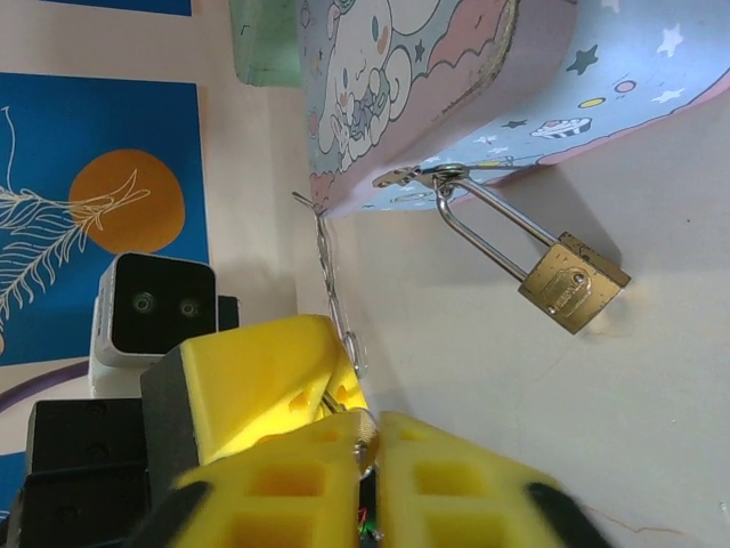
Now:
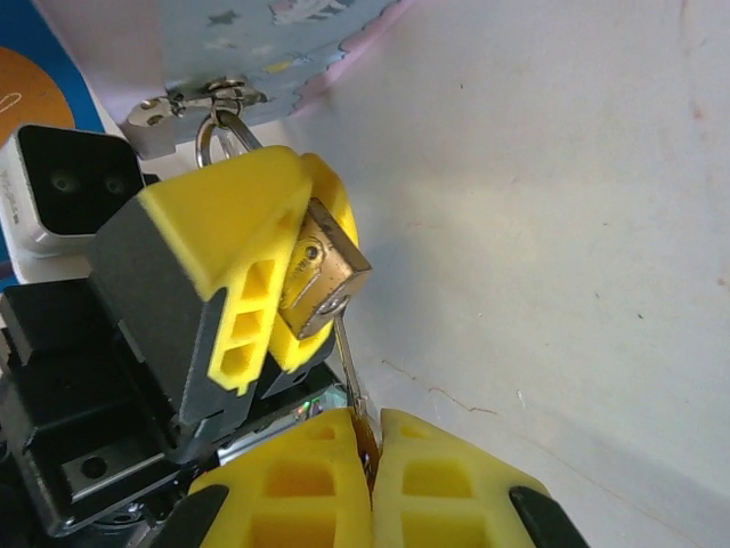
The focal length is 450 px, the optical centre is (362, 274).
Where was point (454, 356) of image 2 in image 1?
[623, 468]
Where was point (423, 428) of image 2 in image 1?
on the gripper
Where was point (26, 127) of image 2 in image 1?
moved
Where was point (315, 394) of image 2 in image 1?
hidden
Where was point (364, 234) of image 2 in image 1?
[514, 344]
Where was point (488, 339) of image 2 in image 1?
[682, 447]
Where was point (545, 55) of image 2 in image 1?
out of view
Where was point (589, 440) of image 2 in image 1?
out of view
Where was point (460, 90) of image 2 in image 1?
[685, 224]
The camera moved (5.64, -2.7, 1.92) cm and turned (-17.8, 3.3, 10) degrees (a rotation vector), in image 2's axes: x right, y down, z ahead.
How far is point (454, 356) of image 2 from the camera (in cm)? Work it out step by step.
Match in image 1: (623, 468)
Lens distortion: small
With the camera's turn undone = (623, 468) rotated by (17.8, -3.3, -10) degrees = (590, 274)
Parallax in x = 590 − 454 = 136 px
Pixels from centre = 590 − 362 = 228 px
Depth = (focal length × move right − pixels from centre × move ahead) / parallax = (450 × 5.64 − 228 × 1.92) / 136 = (2538 − 437.76) / 136 = 2100.24 / 136 = 15.4 cm
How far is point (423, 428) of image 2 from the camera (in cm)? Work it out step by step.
Match in image 1: it moves with the camera, so can't triangulate
Depth ≈ 8.2 cm
